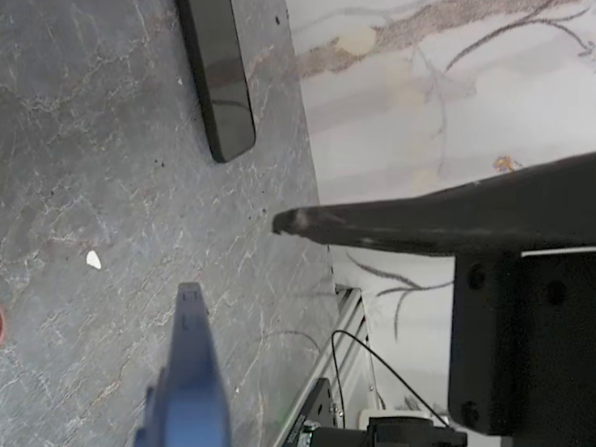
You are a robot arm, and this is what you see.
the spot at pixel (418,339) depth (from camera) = 816 millimetres
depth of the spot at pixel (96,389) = 281 millimetres
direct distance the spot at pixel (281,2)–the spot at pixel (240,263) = 307 millimetres
